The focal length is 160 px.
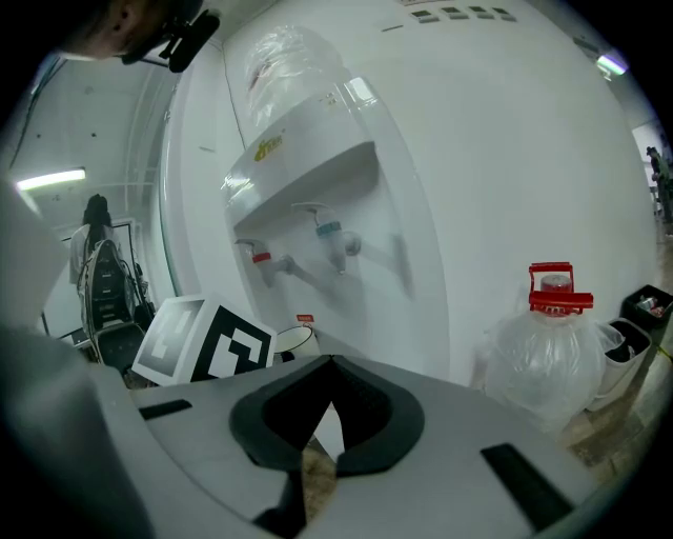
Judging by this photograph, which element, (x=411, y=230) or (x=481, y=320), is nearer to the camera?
(x=411, y=230)

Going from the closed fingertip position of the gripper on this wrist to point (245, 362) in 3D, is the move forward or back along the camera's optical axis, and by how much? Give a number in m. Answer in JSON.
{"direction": "back", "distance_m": 0.019}

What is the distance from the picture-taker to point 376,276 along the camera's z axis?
0.590ft

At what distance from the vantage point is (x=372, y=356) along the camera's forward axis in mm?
206

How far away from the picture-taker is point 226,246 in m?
0.642

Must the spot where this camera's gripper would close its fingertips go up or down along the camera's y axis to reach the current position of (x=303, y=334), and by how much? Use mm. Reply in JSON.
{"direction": "down", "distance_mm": 48}

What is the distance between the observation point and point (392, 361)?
0.193 metres

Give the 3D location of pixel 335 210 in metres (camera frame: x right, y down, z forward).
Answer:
(0.000, -0.073, 0.183)

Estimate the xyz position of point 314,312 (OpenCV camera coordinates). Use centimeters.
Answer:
(-3.2, 6.2, 23.3)

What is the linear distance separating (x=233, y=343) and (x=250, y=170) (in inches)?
8.90

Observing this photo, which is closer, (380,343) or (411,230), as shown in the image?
(411,230)

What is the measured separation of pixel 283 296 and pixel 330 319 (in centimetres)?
9.0

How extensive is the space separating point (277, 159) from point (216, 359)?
0.213 meters

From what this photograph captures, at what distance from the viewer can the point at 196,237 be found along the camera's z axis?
0.531 m

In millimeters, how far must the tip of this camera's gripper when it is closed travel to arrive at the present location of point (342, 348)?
138

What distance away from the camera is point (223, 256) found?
0.623m

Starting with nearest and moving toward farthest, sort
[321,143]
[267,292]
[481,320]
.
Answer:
[321,143]
[481,320]
[267,292]

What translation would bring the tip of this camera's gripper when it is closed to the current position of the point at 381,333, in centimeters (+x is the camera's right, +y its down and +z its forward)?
(6.5, 2.7, 8.6)

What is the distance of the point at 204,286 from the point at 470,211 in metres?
0.816

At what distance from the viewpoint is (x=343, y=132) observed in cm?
13.0

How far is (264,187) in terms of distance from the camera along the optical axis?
18.5 centimetres

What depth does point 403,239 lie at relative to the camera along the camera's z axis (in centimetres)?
15.5

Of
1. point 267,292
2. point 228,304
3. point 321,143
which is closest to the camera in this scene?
point 228,304

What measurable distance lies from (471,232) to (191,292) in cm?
81.9

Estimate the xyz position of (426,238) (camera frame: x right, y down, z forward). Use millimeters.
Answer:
(81, -29, 131)

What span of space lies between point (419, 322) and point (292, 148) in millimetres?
248

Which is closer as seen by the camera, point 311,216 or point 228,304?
point 228,304
